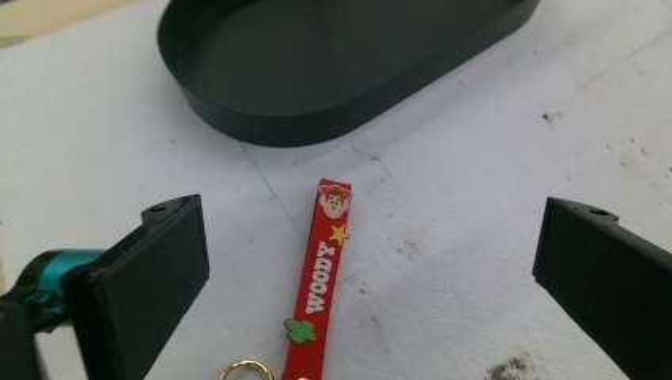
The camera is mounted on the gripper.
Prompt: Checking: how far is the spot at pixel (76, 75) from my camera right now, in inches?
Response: 9.0 inches.

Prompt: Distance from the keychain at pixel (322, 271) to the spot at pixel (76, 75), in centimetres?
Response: 21.3 centimetres.

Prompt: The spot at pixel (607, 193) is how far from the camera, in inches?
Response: 7.7 inches.

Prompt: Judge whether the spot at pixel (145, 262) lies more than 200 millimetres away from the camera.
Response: Nope.

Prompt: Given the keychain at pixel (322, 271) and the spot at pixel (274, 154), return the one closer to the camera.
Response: The keychain at pixel (322, 271).

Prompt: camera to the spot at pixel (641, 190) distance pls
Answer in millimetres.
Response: 196 millimetres.

